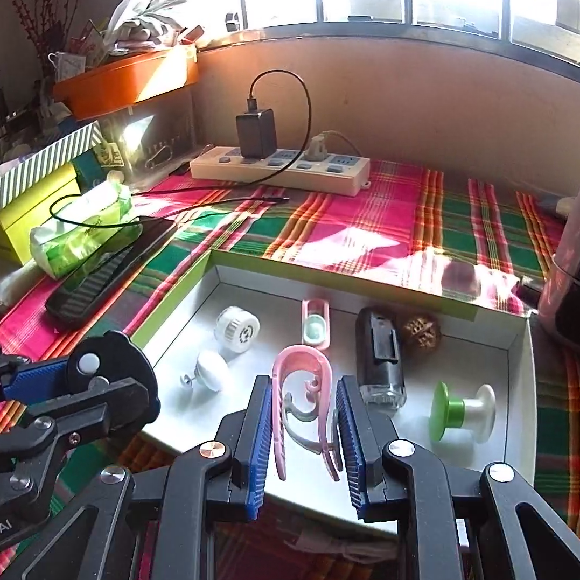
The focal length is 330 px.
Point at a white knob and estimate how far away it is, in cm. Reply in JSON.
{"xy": [210, 369], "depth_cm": 18.7}
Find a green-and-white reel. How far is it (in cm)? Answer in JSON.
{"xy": [460, 413], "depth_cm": 15.3}
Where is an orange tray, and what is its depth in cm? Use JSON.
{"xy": [127, 79], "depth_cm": 35.2}
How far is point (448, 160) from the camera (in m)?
0.430
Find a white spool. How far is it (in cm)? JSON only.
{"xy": [239, 325], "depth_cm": 20.6}
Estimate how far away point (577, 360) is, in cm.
19.0
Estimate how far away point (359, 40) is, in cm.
36.8
